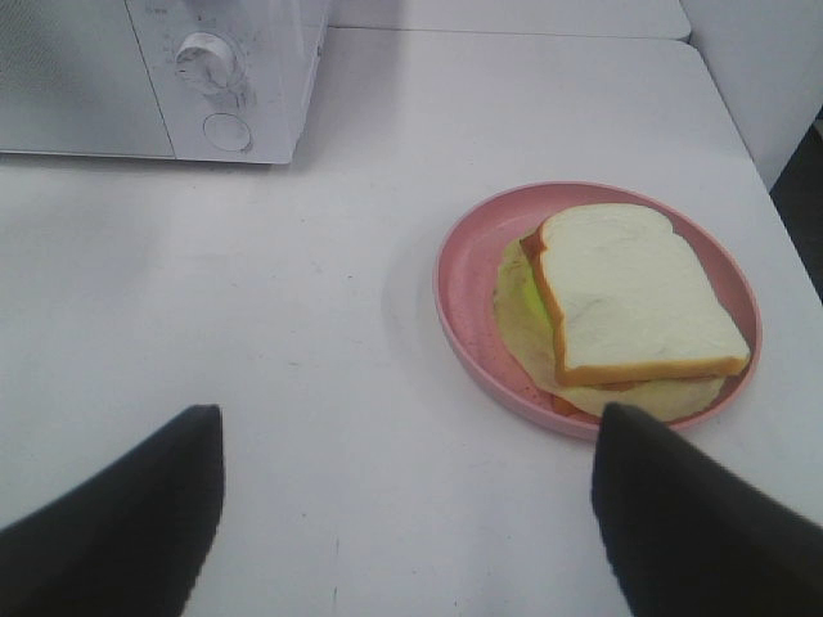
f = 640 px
If I put my fingers on the left side of the round button at x=226, y=131, from the camera's view, are they between the round button at x=226, y=131 and the sandwich at x=610, y=314?
A. yes B. no

B

Which arrow key, left or right, moves a cursor on this image from the round button at x=226, y=131 toward the sandwich at x=610, y=314?
A. left B. right

B

After setting the jaws for the round button at x=226, y=131 and then reaching for the sandwich at x=610, y=314, is the jaw gap too narrow or too wide?
A. too wide B. too narrow

B

